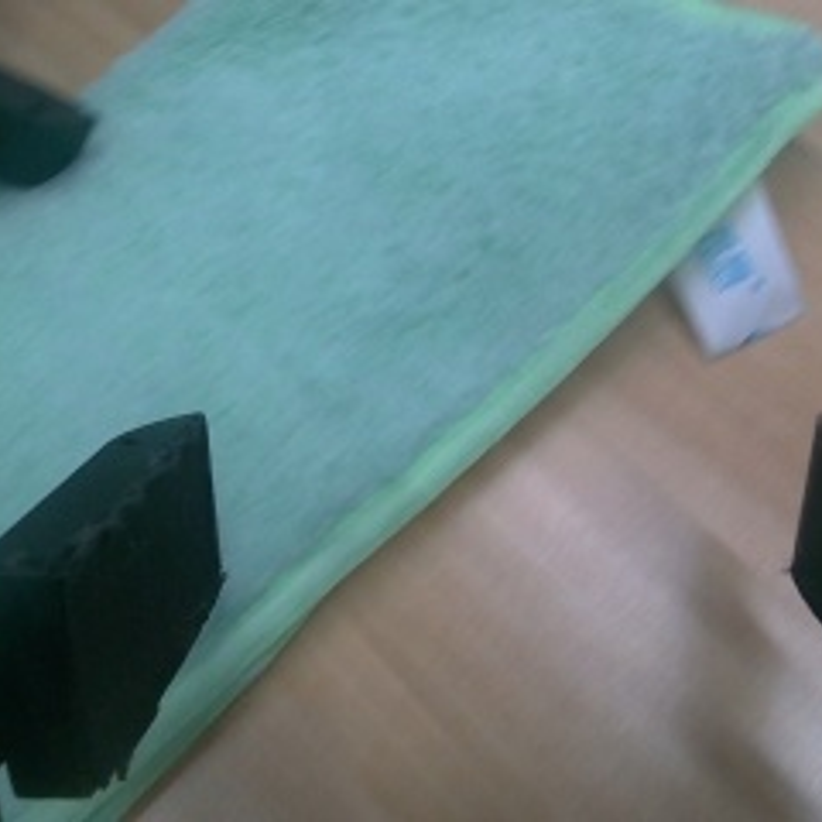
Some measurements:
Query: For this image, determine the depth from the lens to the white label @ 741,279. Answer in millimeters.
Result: 144 mm
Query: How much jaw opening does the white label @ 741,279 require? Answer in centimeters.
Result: 2.4 cm
